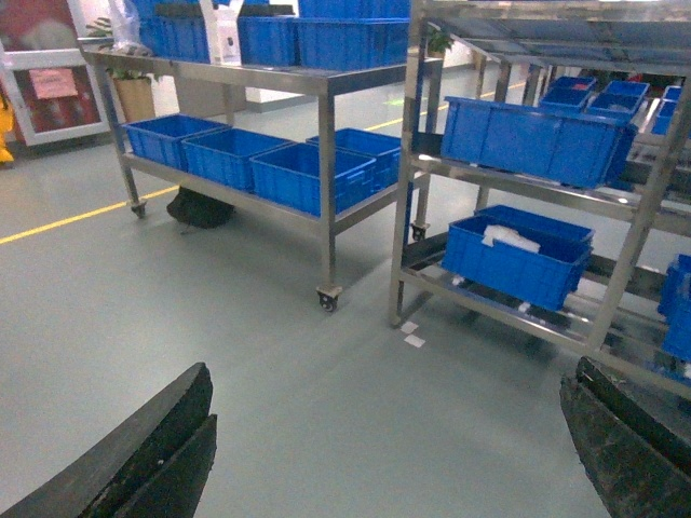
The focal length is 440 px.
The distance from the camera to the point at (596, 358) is 1.2 meters.
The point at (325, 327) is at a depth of 1.7 meters.
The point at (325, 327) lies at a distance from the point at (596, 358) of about 0.9 meters.
